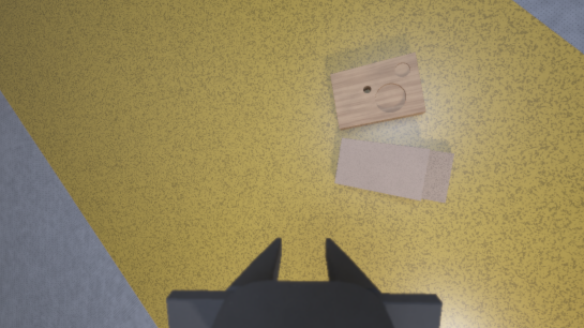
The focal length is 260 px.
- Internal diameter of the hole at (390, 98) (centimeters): 4.6
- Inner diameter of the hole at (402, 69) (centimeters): 2.2
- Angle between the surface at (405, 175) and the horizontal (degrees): 9
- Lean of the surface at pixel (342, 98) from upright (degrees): 90
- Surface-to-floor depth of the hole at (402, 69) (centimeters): 0.4
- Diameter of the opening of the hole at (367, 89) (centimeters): 1.2
